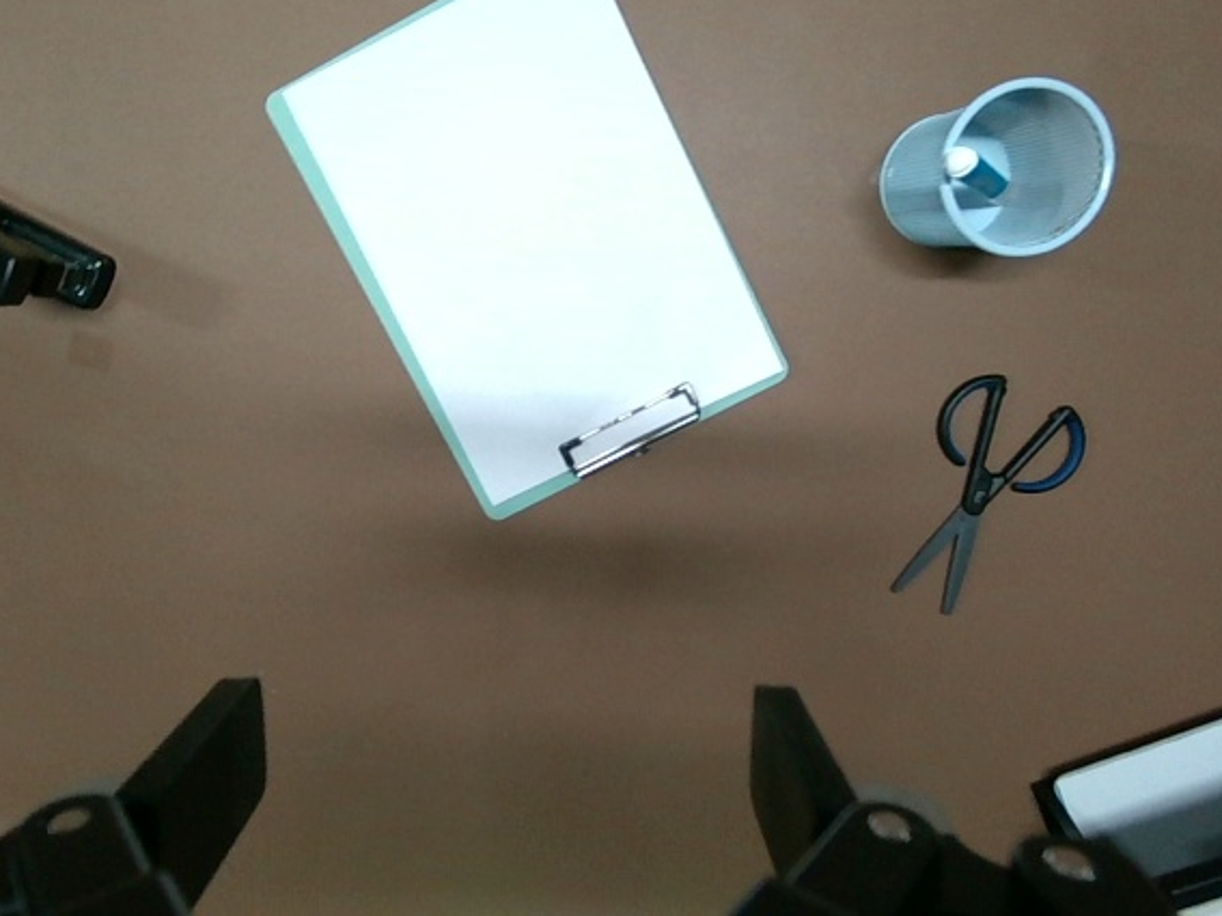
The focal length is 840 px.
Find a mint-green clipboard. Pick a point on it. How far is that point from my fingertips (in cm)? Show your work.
Where the fingertips would meet: pixel (514, 706), depth ≈ 16.4 cm
Mint-green clipboard: pixel (490, 156), depth ≈ 52.3 cm
Ahead = object depth − fingertip depth = 52.3 − 16.4 = 35.9 cm
Right of the fingertips ≈ -3.9 cm
Down from the fingertips ≈ -21.4 cm
Straight-line distance = √(ahead² + right² + down²) = √(35.9² + (-3.9)² + (-21.4)²) = 42.0 cm
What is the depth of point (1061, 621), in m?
0.56
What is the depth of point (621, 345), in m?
0.54
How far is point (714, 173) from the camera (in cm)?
52.4
